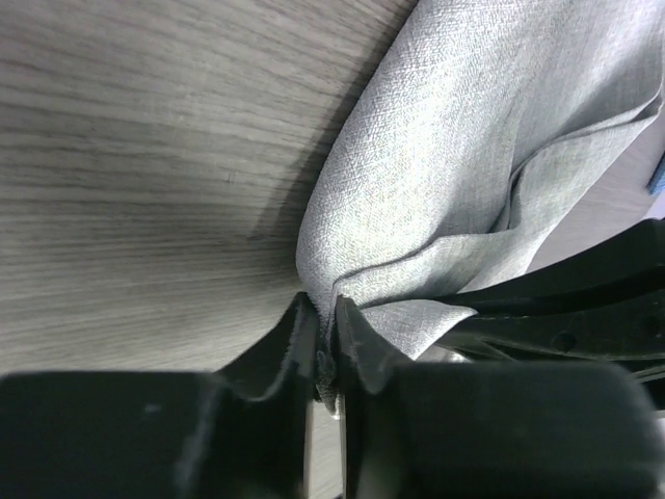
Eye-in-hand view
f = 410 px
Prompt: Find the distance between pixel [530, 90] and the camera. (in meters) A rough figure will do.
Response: around 0.19m

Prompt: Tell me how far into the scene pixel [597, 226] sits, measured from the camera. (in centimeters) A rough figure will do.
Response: around 47cm

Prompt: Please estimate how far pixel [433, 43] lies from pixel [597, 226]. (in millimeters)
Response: around 434mm

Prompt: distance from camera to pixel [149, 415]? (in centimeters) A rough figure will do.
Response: around 3cm

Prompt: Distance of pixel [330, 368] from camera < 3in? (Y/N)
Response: N

